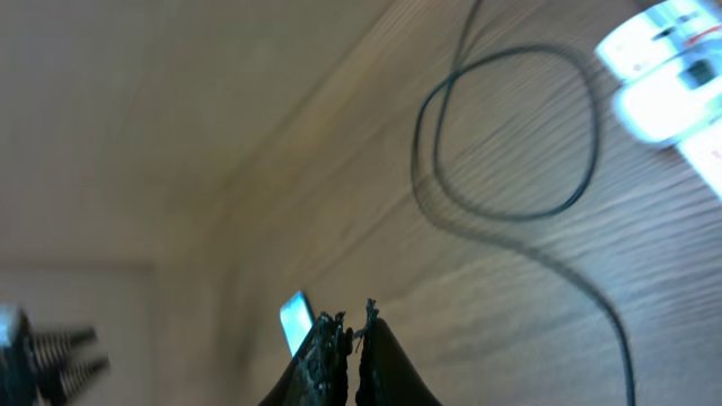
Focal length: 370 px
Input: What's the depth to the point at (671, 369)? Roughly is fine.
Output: The point at (671, 369) sits 27 cm from the camera.
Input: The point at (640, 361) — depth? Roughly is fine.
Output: The estimated depth of the point at (640, 361) from the camera is 29 cm.
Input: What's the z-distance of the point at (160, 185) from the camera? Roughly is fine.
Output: In camera coordinates, the point at (160, 185) has a depth of 76 cm.
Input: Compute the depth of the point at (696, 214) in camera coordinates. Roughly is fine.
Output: The estimated depth of the point at (696, 214) from the camera is 27 cm.
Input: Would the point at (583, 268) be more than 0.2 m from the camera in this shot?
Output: yep
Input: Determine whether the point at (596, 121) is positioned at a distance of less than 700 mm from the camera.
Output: yep
